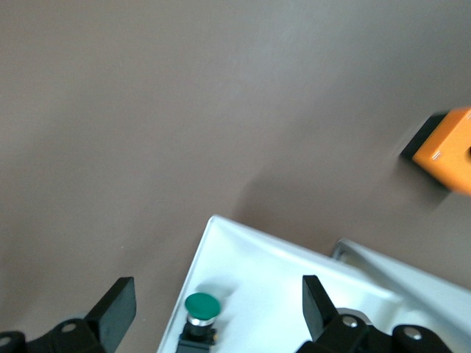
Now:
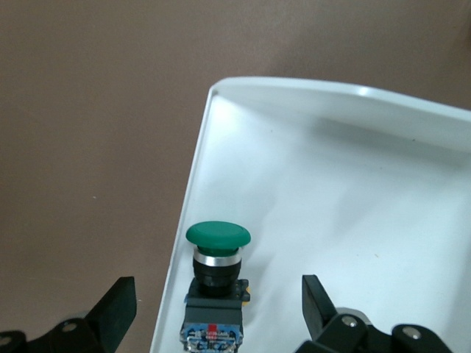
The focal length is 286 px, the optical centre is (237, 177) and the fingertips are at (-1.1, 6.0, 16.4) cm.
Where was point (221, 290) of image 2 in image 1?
[200, 337]
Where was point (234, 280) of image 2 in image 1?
[208, 332]
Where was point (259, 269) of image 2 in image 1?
[224, 323]
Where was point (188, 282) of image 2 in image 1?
[181, 326]
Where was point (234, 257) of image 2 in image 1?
[210, 320]
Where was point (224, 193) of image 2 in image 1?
[210, 278]
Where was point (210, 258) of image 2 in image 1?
[196, 320]
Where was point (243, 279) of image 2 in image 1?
[214, 329]
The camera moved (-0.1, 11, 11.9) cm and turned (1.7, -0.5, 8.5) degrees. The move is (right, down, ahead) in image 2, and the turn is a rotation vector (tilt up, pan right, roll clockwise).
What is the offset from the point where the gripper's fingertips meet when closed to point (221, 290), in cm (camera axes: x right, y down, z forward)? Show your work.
In image 1: (200, 337)
Lens distortion: small
Corrected for the turn = (200, 337) rotated by (-1.7, 0.5, -8.5) degrees = (227, 352)
Shift in y = 352 - 290 = 62 px
Pixels from centre = 352 - 177 = 175 px
Depth = (focal length * move down - pixels from centre * move ahead) / shift = (286 * 11 - 175 * 11.9) / 62 = (3146 - 2082.5) / 62 = 1063.5 / 62 = 17.2 cm
Right of the camera = (x - centre x) * depth / focal length = (221 - 237) * 17.2 / 286 = -1.0 cm
Down from the camera = (y - centre y) * depth / focal length = (290 - 177) * 17.2 / 286 = 6.8 cm
From the fingertips = (right, down, depth) - fingertips = (-1.0, 6.8, 17.2) - (-1.1, 6.0, 16.4) = (0.1, 0.8, 0.8) cm
Would the fingertips close on that exact spot? maybe
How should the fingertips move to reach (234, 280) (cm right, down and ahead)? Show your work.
In image 1: (208, 332)
Lens distortion: small
Corrected for the turn = (208, 332) rotated by (-1.7, 0.5, -8.5) degrees = (234, 346)
Shift in y = 346 - 280 = 66 px
Pixels from centre = 346 - 177 = 169 px
Depth = (focal length * move down - pixels from centre * move ahead) / shift = (286 * 11 - 169 * 11.9) / 66 = (3146 - 2011.1) / 66 = 1134.9 / 66 = 17.2 cm
Right of the camera = (x - centre x) * depth / focal length = (234 - 237) * 17.2 / 286 = -0.2 cm
Down from the camera = (y - centre y) * depth / focal length = (280 - 177) * 17.2 / 286 = 6.2 cm
From the fingertips = (right, down, depth) - fingertips = (-0.2, 6.2, 17.2) - (-1.1, 6.0, 16.4) = (0.9, 0.2, 0.8) cm
Would the fingertips close on that exact spot? maybe
